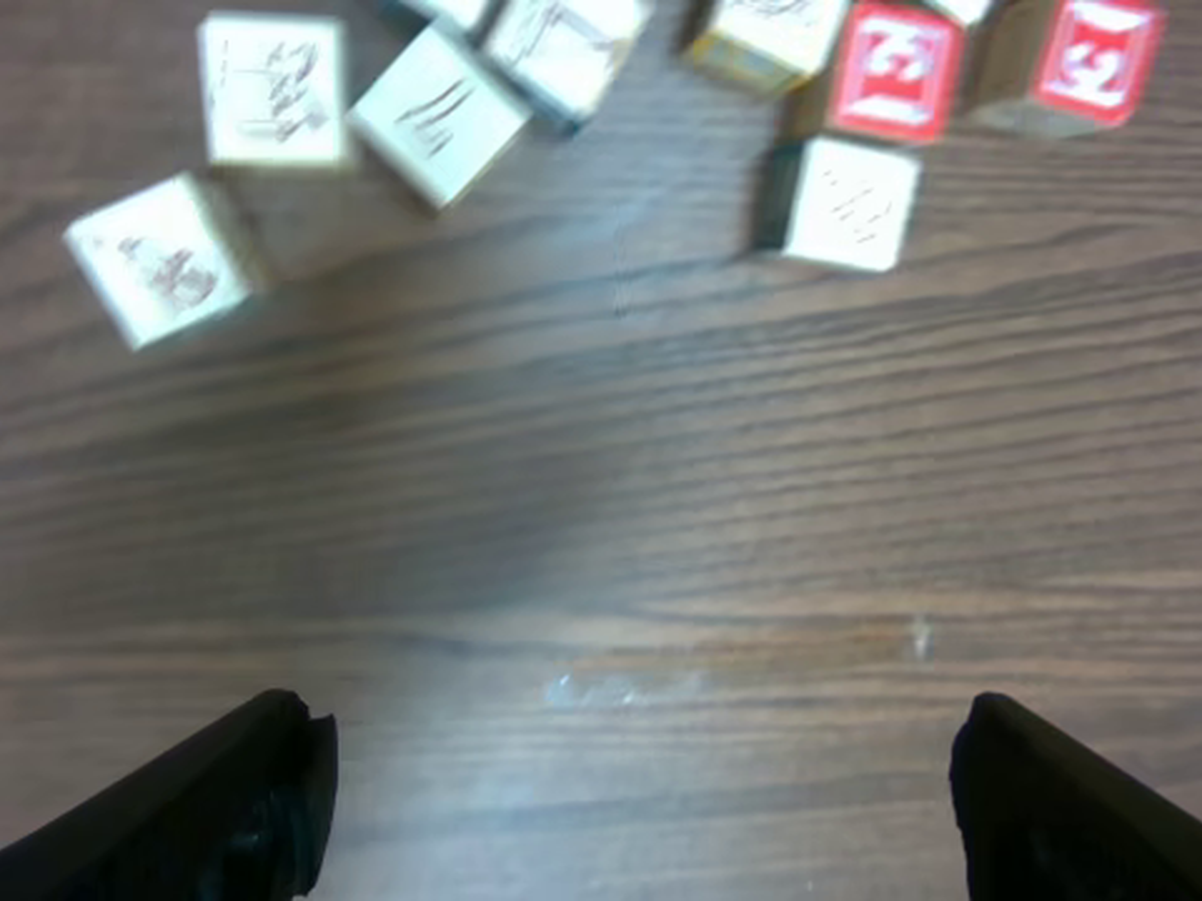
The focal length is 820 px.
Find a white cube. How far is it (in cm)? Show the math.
Pixel: (439, 116)
Edges: (389, 70), (489, 165)
Span in the image = √((489 − 389)² + (165 − 70)²) = 138 px
Real span ≈ 3.0 cm
Depth = focal length × real span ÷ span in the image = 820 × 3.0 ÷ 138 = 17.8 cm
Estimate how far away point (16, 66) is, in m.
0.20
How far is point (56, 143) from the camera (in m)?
0.20
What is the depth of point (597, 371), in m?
0.24
